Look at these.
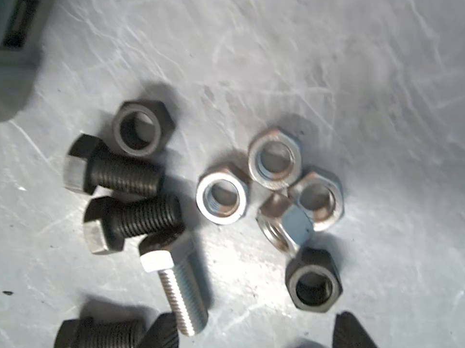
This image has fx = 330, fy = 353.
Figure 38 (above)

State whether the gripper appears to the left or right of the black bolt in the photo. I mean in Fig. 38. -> right
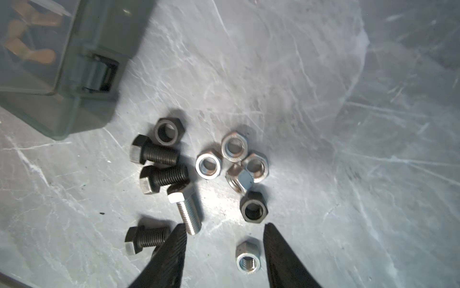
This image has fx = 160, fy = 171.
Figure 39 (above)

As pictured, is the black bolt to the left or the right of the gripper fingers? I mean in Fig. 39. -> left
